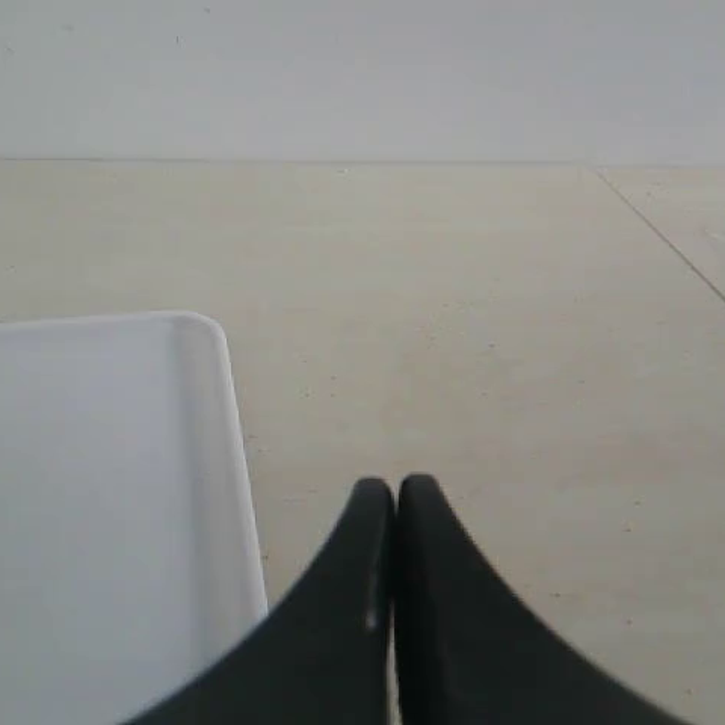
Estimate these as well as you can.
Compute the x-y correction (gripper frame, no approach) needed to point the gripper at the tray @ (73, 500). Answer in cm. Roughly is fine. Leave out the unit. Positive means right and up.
(-14, -12)
